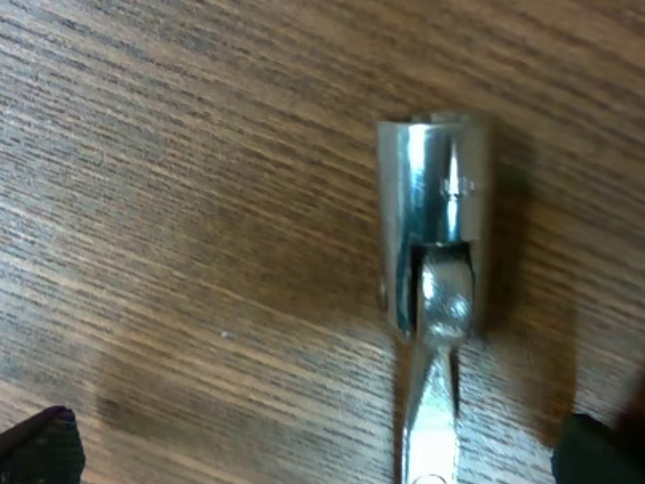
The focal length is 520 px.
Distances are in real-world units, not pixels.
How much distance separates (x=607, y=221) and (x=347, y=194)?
43 mm

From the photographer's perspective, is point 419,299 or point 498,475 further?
point 498,475

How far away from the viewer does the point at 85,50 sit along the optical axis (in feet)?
0.258

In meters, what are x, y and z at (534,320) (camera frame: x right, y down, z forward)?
(0.038, 0.014, 0.092)

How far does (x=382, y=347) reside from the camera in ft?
0.312

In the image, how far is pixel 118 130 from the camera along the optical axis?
8.3cm

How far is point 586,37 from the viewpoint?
77 millimetres

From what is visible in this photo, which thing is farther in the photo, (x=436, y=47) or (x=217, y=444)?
(x=217, y=444)

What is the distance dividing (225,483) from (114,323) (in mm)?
42

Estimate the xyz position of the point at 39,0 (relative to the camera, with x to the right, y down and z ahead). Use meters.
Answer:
(-0.042, -0.036, 0.076)

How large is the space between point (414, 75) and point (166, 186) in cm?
4.3

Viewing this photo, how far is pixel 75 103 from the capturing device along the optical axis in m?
0.081

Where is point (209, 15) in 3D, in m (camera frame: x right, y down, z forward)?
(-0.017, -0.034, 0.077)

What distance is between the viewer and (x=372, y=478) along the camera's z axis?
0.347 feet

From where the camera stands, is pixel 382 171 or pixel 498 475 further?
pixel 498 475

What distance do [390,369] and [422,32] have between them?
0.191 feet

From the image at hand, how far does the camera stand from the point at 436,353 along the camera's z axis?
0.088m

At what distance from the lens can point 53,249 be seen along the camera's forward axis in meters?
0.090

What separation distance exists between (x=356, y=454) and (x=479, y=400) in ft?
0.088

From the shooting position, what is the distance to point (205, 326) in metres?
0.094
